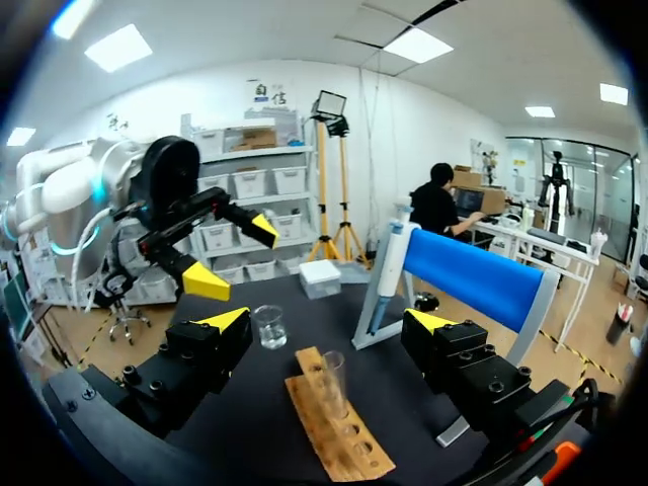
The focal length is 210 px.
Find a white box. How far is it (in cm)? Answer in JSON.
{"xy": [320, 275], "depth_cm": 62.6}
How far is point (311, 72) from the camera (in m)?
2.04
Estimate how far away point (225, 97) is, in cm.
179.5
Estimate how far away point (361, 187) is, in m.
2.60
